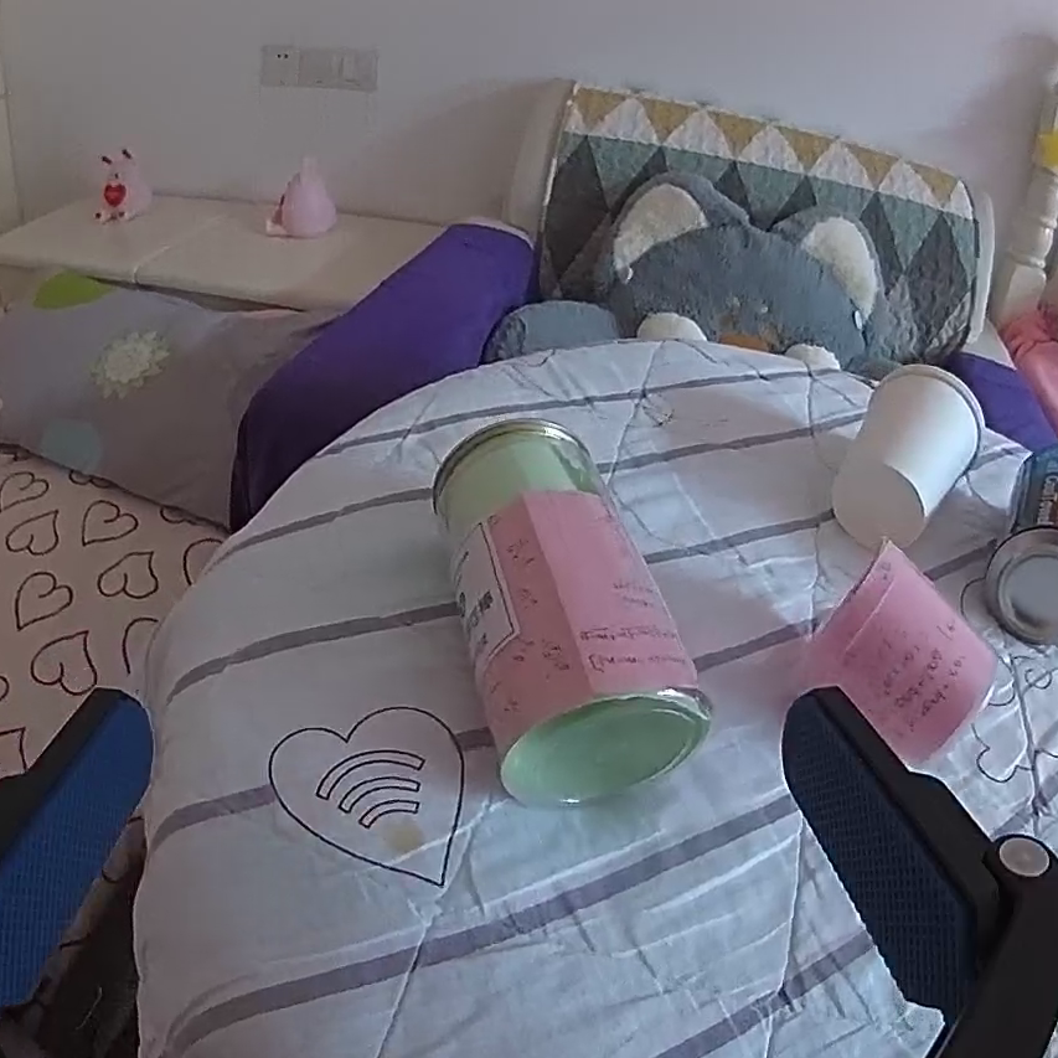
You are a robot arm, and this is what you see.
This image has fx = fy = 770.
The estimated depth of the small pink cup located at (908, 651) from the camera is 22.5 centimetres.
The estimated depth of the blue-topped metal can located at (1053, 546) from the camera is 27.0 centimetres.
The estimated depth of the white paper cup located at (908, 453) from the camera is 32.7 centimetres.
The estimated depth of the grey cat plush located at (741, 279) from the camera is 90.5 centimetres.
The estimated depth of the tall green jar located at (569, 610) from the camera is 22.1 centimetres.
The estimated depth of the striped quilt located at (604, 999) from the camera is 17.5 centimetres.
